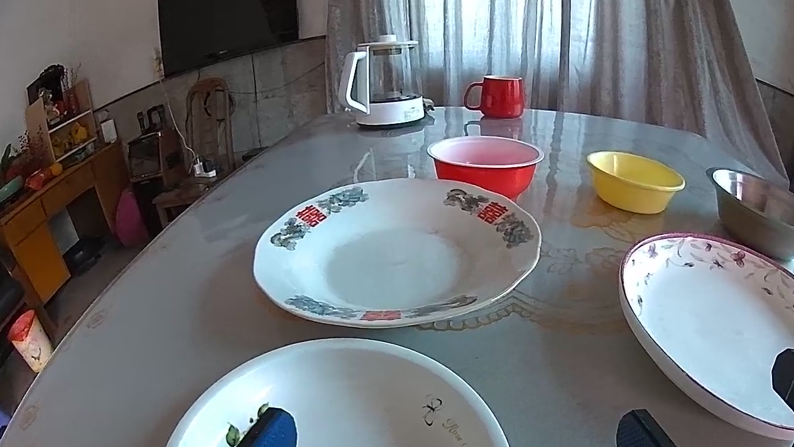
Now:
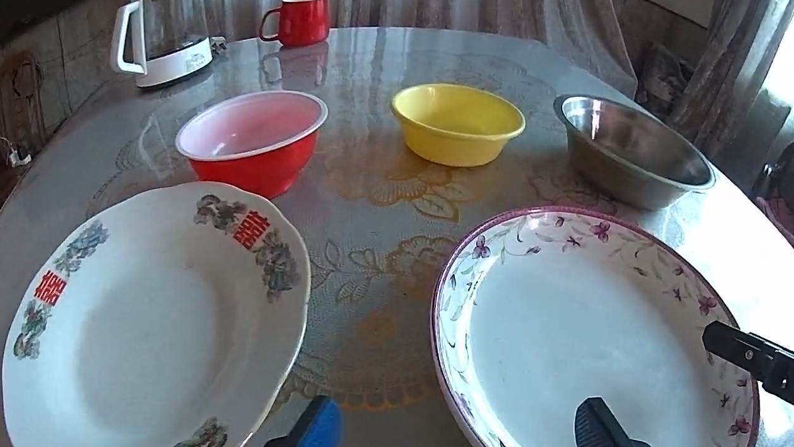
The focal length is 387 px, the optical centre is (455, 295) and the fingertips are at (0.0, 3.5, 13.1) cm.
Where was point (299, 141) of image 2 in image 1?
[525, 167]
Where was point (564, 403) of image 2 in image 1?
[713, 353]
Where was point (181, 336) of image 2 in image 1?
[427, 266]
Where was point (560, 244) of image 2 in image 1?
[708, 264]
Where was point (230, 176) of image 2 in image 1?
[473, 180]
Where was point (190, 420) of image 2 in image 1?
[436, 302]
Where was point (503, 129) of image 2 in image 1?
[668, 184]
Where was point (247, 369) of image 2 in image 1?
[492, 277]
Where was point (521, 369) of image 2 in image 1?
[678, 327]
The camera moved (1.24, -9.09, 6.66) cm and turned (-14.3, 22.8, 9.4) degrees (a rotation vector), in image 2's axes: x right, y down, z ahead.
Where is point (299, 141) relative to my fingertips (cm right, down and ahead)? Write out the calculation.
Match in image 1: (525, 167)
Lens distortion: too large to triangulate
Depth ≈ 21.7 cm
Right of the camera ≈ -9.9 cm
Down from the camera ≈ -9.8 cm
Offset = (right, down, depth) - fingertips = (-9.9, -9.8, 21.7) - (0.0, 3.5, 13.1) = (-9.9, -13.3, 8.6) cm
Would closing now pinch that exact spot? no
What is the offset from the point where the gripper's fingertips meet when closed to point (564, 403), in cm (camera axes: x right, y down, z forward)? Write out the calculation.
Match in image 1: (713, 353)
Lens distortion: large, but it has little effect on this depth
Corrected for the turn = (713, 353) rotated by (14.3, -22.8, -9.4) degrees = (528, 229)
Parallax in y = 229 - 403 = -174 px
Pixels from centre = 229 - 295 = -66 px
Depth = (focal length * move down - pixels from centre * move ahead) / parallax = (387 * (-9.09) - (-66) * 6.66) / (-174) = (-3517.83 - (-439.56)) / (-174) = -3078.27 / (-174) = 17.7 cm
Right of the camera ≈ 5.3 cm
Down from the camera ≈ 5.2 cm
Offset = (right, down, depth) - fingertips = (5.3, 5.2, 17.7) - (0.0, 3.5, 13.1) = (5.3, 1.7, 4.6) cm
Would closing now pinch that exact spot? no
